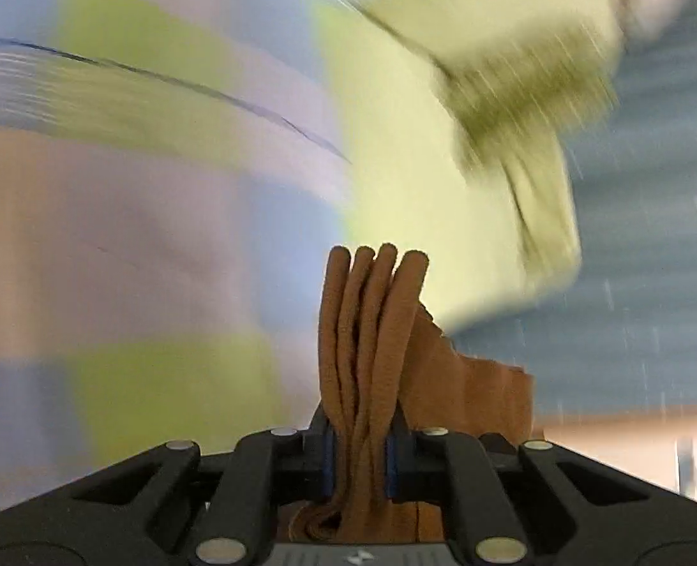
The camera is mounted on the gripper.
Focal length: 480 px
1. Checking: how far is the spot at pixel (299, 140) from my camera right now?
Roughly 48.2 cm.
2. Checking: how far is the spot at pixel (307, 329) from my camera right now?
Roughly 44.6 cm.
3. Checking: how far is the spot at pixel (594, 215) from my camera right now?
Roughly 134.0 cm.
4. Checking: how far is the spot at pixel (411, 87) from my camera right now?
Roughly 83.0 cm.
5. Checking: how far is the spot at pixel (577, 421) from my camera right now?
Roughly 83.4 cm.
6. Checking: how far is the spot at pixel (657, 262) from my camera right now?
Roughly 122.9 cm.
